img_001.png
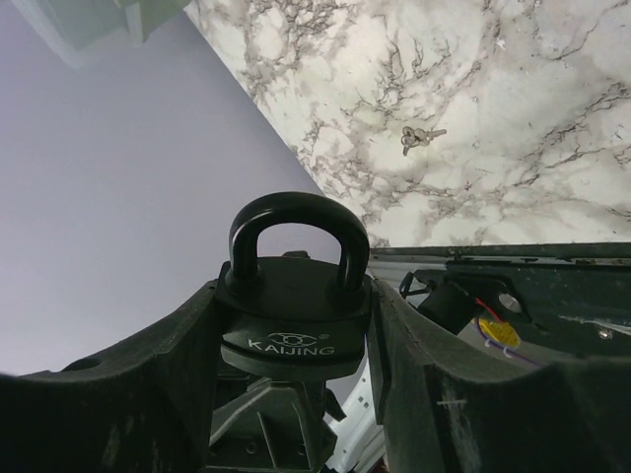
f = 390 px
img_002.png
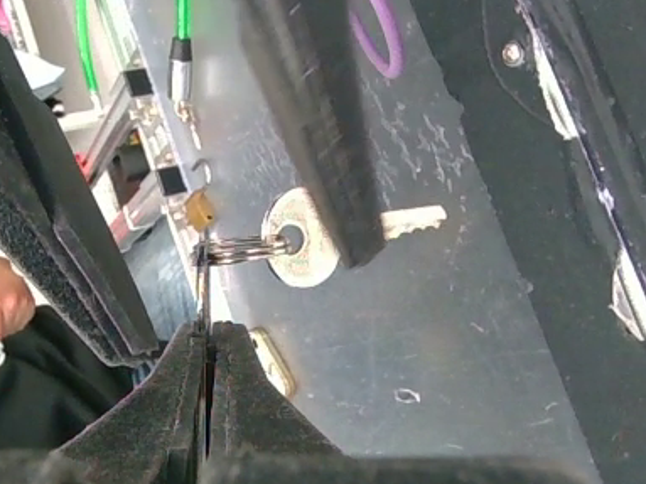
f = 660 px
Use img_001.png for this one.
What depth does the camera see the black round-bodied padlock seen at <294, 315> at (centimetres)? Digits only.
11.9

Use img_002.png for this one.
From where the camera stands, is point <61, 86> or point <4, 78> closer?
point <4, 78>

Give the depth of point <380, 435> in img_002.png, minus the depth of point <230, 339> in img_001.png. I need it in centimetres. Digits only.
38.5

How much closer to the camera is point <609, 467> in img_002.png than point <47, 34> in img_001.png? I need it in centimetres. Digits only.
12.3

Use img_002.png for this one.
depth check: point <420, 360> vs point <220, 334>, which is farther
point <420, 360>

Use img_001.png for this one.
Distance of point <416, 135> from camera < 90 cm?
Yes.

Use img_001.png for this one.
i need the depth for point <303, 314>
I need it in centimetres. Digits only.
12.0

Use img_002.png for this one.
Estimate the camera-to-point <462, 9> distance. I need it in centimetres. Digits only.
34.9

